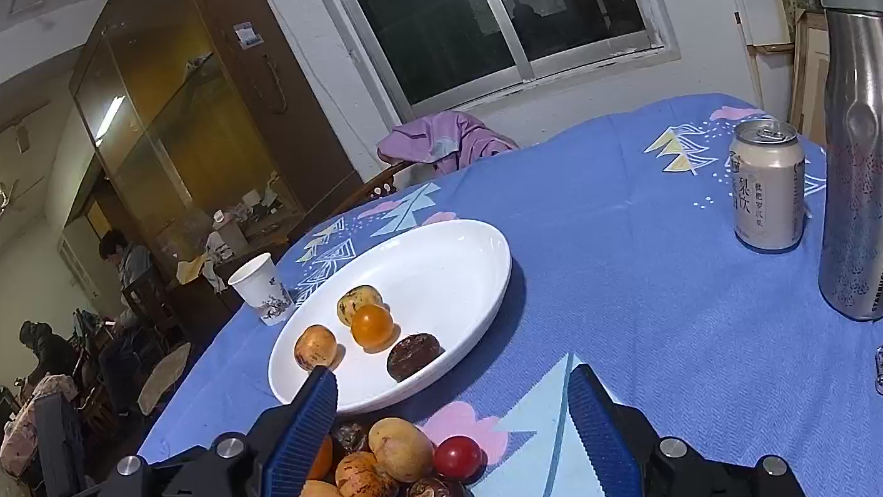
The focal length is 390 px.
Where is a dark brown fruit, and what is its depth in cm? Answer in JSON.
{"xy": [422, 347], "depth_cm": 27.3}
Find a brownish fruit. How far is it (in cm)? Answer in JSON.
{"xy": [363, 480], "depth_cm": 19.3}
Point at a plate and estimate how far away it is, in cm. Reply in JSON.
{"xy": [439, 277], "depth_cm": 39.4}
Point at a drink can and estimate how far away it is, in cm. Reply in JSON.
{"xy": [765, 150], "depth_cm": 19.0}
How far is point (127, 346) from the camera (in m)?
1.624
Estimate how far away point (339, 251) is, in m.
0.608
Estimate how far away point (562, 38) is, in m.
1.230
